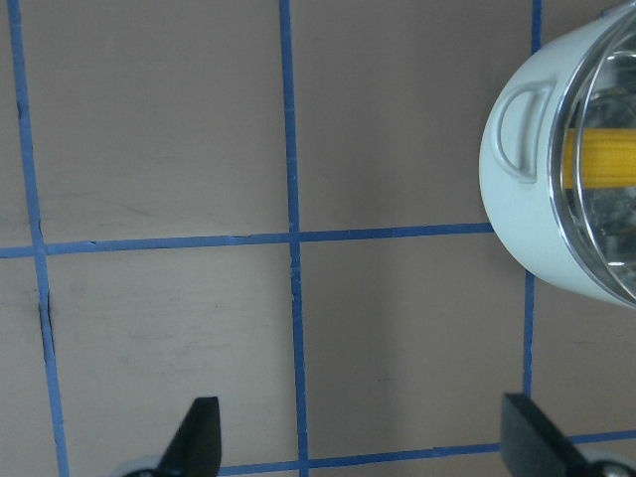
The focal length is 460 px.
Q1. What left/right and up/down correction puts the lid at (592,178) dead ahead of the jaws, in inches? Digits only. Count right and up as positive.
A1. +8.2, +3.3

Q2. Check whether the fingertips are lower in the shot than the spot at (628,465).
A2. no

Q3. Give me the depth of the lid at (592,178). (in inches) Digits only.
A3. 14.6

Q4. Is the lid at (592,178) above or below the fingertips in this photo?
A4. above

